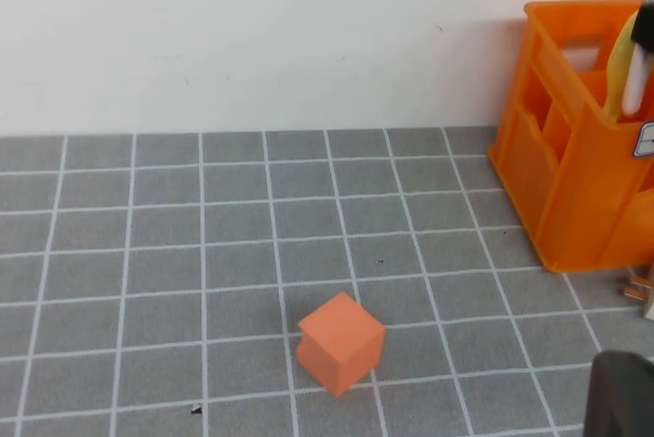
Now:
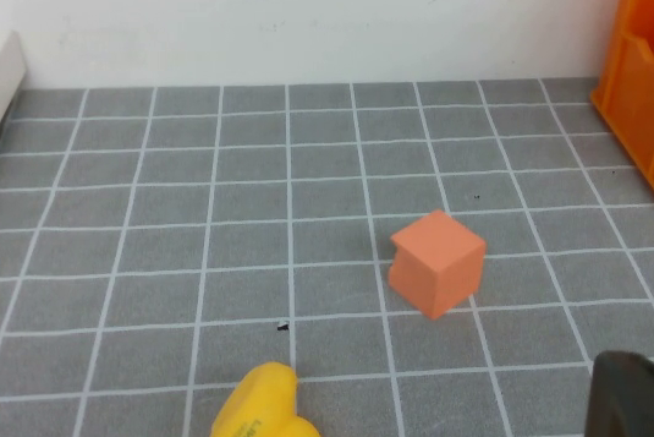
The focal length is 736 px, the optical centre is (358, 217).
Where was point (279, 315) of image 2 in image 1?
[193, 397]
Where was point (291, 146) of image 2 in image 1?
[205, 205]
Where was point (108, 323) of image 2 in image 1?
[26, 411]
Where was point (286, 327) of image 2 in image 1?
[199, 410]
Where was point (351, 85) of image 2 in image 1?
[264, 133]
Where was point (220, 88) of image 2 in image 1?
[133, 137]
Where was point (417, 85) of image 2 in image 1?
[327, 133]
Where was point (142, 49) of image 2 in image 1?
[51, 101]
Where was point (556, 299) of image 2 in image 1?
[448, 371]
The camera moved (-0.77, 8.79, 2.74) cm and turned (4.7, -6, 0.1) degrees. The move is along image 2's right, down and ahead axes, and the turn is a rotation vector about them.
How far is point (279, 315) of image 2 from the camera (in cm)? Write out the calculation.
Same point in image 1: (193, 397)
Lens distortion: small
With the camera's turn undone = (193, 397) rotated by (-4.7, 6, -0.1) degrees = (270, 459)
Disparity in y = 459 − 315 = 144 px
Pixels from centre = 459 − 217 = 242 px
Depth = (focal length × move down − pixels from centre × move ahead) / disparity = (736 × 8.79 − 242 × 2.74) / 144 = (6469.44 − 663.08) / 144 = 5806.36 / 144 = 40.3 cm
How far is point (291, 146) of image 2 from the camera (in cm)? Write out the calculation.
Same point in image 1: (205, 205)
Lens distortion: small
With the camera's turn undone = (205, 205) rotated by (-4.7, 6, -0.1) degrees = (284, 265)
Disparity in y = 265 − 146 = 119 px
Pixels from centre = 265 − 217 = 48 px
Depth = (focal length × move down − pixels from centre × move ahead) / disparity = (736 × 8.79 − 48 × 2.74) / 119 = (6469.44 − 131.52) / 119 = 6337.92 / 119 = 53.3 cm
